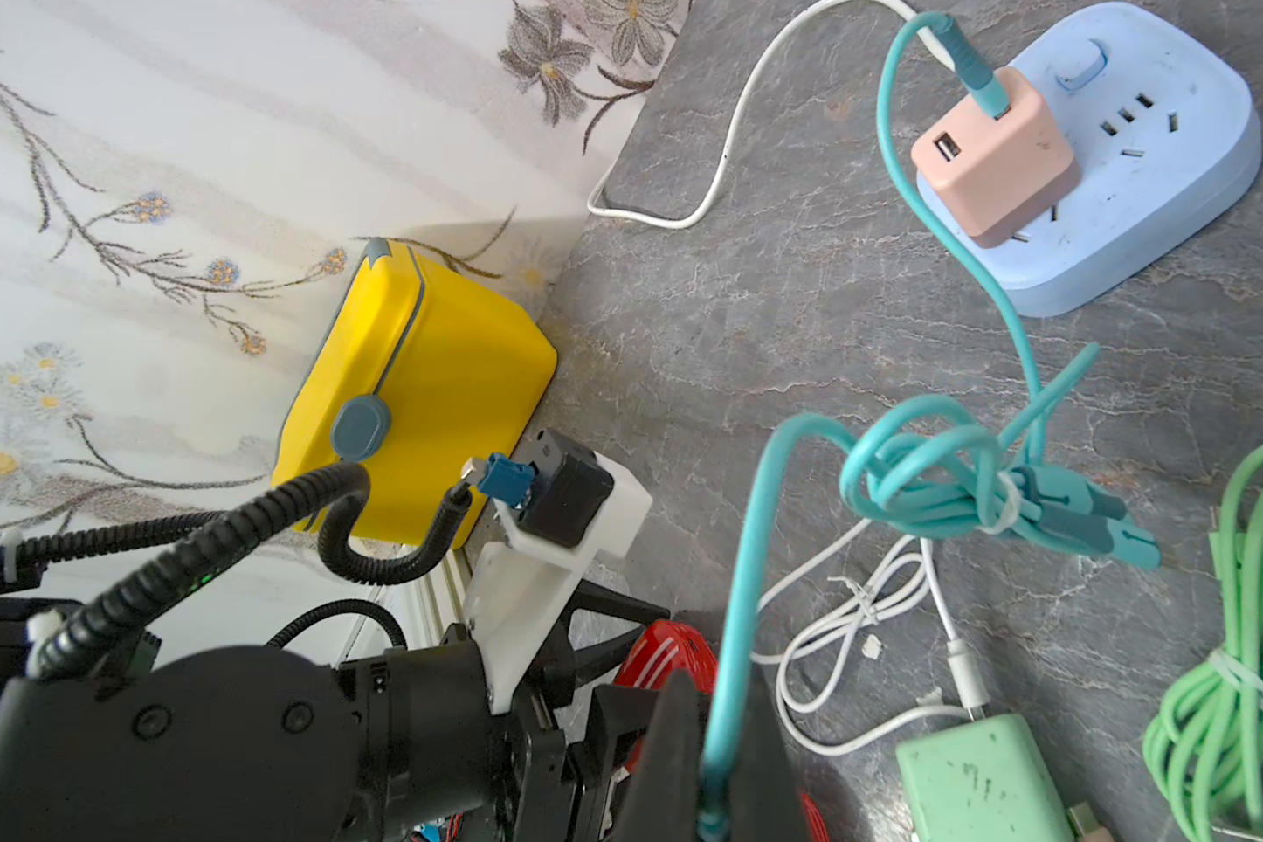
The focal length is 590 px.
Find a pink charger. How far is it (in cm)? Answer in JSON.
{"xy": [994, 151], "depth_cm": 19.0}
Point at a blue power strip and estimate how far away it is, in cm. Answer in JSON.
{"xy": [1171, 165], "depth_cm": 19.3}
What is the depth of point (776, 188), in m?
0.39
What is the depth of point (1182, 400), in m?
0.20
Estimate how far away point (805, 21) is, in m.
0.42
